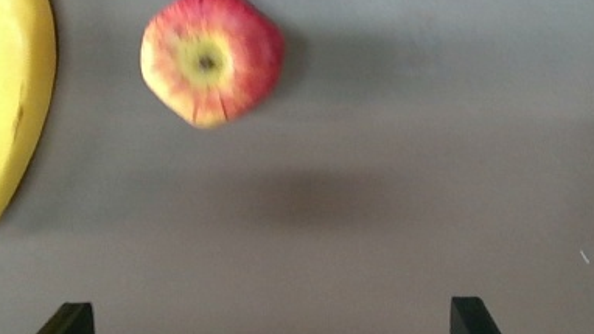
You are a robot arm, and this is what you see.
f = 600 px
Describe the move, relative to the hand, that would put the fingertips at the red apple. 38 mm left, 68 mm up and 123 mm forward to get there.
